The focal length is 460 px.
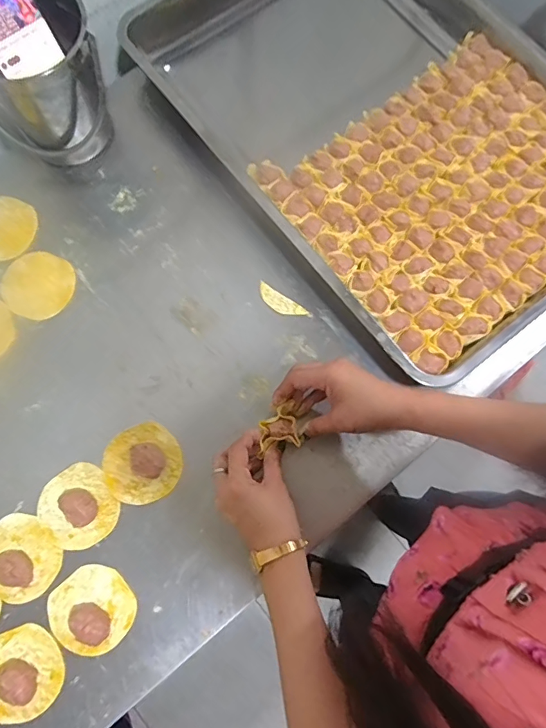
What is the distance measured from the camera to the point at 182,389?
0.502 metres

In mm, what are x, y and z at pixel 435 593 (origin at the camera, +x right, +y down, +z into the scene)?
(123, 174, 339)

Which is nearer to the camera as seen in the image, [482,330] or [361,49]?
[482,330]

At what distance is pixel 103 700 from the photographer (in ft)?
1.351

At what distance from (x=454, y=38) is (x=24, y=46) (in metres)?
0.515

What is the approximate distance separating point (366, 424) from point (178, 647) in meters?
0.285

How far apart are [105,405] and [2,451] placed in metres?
0.119

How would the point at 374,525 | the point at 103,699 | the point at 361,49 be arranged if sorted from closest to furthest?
1. the point at 103,699
2. the point at 361,49
3. the point at 374,525

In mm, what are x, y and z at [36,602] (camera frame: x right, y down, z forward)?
(-236, 238, 429)

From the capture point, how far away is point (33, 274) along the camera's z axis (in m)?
0.531

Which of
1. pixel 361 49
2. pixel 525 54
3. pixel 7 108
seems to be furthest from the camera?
pixel 361 49

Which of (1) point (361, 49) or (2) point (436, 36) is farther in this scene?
(1) point (361, 49)

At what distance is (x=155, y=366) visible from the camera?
0.510m

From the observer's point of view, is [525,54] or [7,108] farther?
[525,54]

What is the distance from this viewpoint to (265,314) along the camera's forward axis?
532mm

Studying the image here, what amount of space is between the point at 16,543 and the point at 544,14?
93.2 centimetres

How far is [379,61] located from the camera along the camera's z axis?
69.6 centimetres

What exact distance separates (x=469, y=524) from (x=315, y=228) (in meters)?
0.342

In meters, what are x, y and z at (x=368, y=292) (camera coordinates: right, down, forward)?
(0.103, -0.075, 0.508)

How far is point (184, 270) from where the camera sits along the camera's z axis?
543 mm

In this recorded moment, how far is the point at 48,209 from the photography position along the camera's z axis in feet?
1.837

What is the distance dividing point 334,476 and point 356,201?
310mm

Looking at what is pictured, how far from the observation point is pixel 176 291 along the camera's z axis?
0.536m
